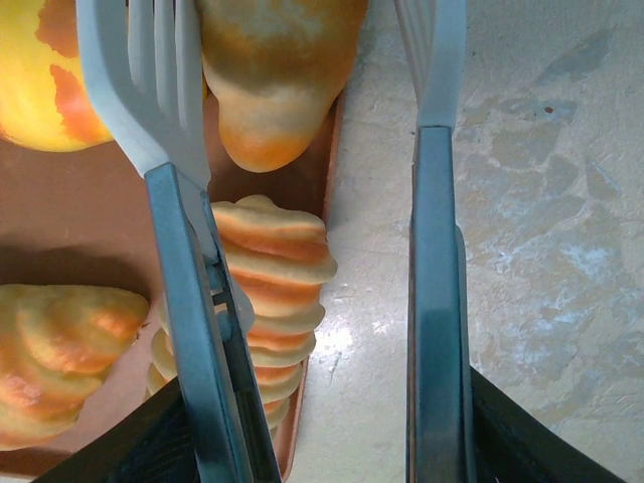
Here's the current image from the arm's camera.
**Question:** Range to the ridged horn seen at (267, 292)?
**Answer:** 147 mm

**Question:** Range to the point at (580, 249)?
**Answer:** 185 mm

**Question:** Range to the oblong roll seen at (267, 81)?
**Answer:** 130 mm

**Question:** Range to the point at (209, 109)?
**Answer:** 169 mm

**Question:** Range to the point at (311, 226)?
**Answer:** 152 mm

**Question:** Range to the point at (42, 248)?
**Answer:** 189 mm

